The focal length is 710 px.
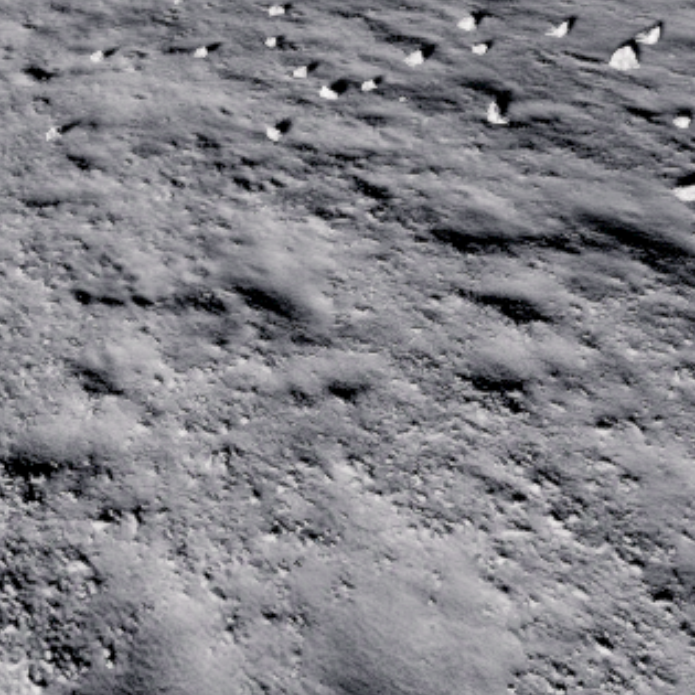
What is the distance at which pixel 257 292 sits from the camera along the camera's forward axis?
7.37 meters

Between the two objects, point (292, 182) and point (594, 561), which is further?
point (292, 182)

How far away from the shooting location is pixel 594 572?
18.0 feet

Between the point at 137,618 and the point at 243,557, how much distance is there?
2.81ft

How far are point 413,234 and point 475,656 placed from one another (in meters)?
4.57

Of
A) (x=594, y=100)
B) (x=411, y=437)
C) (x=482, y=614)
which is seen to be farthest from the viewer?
(x=594, y=100)

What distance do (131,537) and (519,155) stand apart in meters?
6.92

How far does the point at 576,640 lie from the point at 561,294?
351 centimetres

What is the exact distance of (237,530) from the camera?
17.8 feet

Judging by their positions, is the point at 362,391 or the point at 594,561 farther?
the point at 362,391

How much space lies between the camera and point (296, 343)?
6.88 m

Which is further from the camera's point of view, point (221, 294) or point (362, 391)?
point (221, 294)

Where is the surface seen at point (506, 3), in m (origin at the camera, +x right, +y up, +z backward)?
(2.91, 6.54, -13.56)

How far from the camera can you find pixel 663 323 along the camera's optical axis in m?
7.35

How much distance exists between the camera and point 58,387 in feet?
20.6

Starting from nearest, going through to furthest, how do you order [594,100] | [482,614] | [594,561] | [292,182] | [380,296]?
[482,614] < [594,561] < [380,296] < [292,182] < [594,100]

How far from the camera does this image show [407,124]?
1005 cm

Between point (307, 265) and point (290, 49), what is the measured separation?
6.02m

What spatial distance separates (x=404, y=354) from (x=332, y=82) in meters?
5.96

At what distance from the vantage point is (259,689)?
4682 millimetres

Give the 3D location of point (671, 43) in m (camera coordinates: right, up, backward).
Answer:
(5.12, 5.00, -12.23)

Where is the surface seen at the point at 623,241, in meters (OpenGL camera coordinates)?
(2.88, 1.20, -8.27)

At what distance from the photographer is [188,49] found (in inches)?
467
